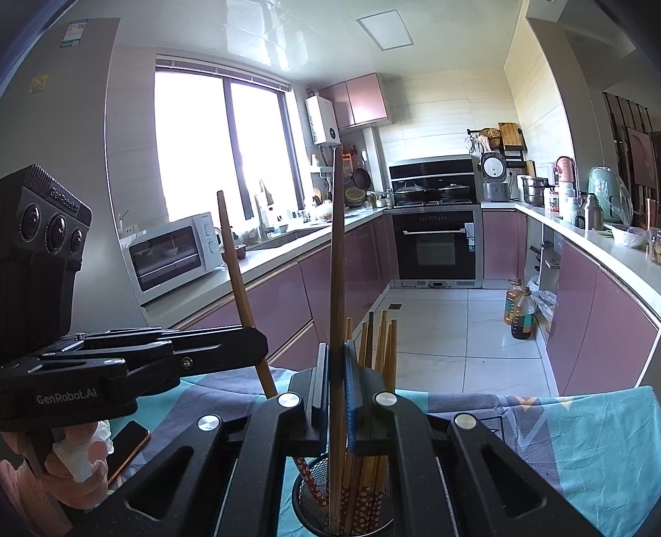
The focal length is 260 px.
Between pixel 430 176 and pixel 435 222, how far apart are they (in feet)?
1.749

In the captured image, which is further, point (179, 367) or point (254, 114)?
point (254, 114)

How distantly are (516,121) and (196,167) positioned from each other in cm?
303.1

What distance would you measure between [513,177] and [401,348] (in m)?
2.062

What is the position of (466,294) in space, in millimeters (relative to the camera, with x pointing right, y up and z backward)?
(1257, -218, -2134)

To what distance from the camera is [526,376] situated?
1.040 m

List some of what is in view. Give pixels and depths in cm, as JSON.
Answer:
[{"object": "black built-in oven", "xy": [434, 244], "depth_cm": 226.3}, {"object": "white microwave", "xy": [173, 253], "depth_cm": 83.9}]

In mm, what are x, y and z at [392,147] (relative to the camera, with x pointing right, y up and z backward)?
(693, 1382, -2633)

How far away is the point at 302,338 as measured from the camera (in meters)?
1.185

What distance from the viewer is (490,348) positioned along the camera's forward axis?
1370 mm

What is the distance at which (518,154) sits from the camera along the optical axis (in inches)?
77.37

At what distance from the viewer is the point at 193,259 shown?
91.1 cm

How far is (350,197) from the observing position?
109.17 inches

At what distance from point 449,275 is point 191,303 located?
2.228 m

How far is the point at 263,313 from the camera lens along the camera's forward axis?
3.231ft

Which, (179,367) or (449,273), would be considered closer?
(179,367)

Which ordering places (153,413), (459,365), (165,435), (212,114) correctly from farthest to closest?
(212,114), (459,365), (153,413), (165,435)

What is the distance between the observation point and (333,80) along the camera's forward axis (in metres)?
2.272
